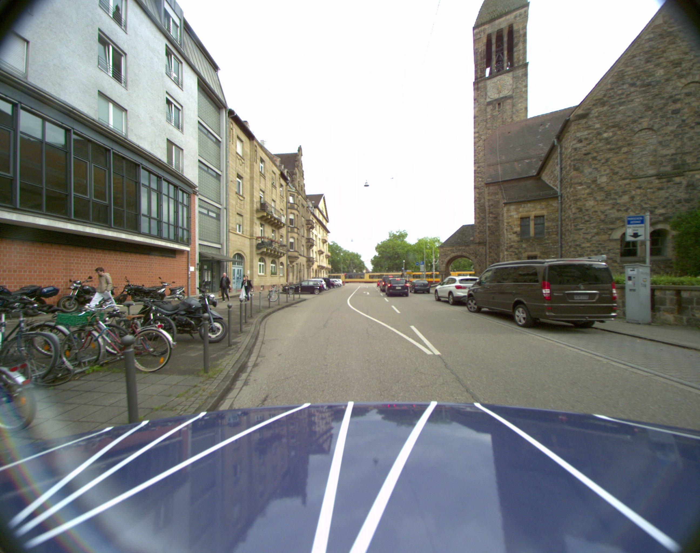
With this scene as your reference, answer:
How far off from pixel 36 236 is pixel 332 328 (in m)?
11.0

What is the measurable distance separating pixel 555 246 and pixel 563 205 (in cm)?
267

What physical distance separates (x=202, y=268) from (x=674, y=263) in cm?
2922

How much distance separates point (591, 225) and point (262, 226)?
26882mm

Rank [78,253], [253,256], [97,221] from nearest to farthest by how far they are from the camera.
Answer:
[78,253] < [97,221] < [253,256]

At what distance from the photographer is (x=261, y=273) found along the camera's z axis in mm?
26684

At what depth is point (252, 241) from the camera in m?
24.4

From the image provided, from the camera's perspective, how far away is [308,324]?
9.24 metres

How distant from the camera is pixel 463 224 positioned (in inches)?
1683

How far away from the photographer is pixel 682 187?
12259 mm

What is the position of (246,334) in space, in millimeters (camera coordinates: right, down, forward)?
(-3071, 1625, 7185)

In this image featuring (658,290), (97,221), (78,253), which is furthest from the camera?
(97,221)

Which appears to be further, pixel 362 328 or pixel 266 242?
pixel 266 242

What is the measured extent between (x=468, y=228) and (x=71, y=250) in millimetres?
45337

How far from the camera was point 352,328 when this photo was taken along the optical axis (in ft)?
27.3

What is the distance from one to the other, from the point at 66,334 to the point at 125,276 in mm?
10791

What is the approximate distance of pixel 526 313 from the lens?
6.94 meters

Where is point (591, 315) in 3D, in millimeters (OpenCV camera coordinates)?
(6031, 916, 6167)

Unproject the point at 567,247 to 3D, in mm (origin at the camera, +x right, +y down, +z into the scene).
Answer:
(13466, -1959, 15308)

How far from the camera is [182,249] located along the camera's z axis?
14.9 meters

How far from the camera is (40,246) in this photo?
8813mm

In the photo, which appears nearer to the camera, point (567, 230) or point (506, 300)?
point (506, 300)

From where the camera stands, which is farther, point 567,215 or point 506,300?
point 567,215
